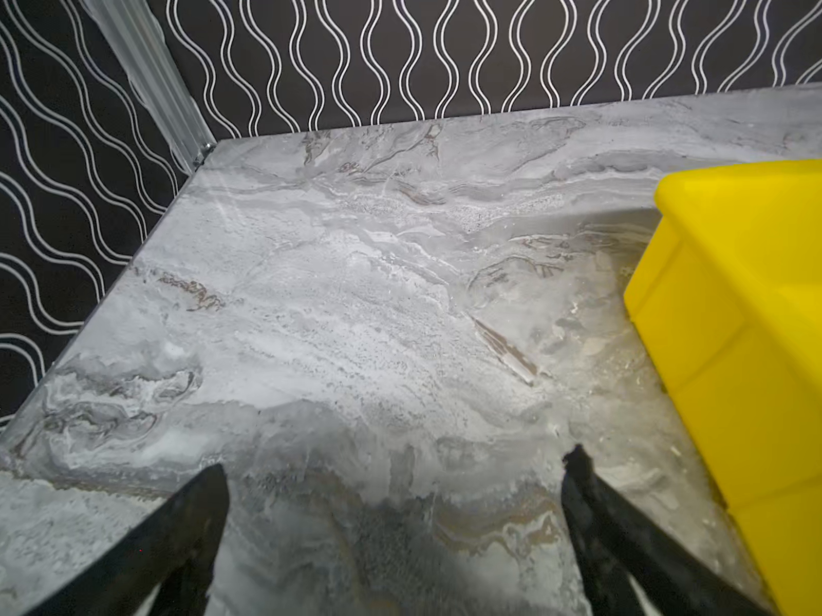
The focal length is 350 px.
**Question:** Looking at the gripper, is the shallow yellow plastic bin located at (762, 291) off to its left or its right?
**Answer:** Right.

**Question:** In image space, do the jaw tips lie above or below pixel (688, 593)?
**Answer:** Above.

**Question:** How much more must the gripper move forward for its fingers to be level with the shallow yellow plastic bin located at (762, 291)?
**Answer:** About 44 mm.

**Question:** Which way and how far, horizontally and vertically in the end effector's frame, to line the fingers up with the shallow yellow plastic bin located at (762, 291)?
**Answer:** 125 mm to the right, then 35 mm up.

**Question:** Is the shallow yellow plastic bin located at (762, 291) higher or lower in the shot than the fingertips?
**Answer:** Higher.

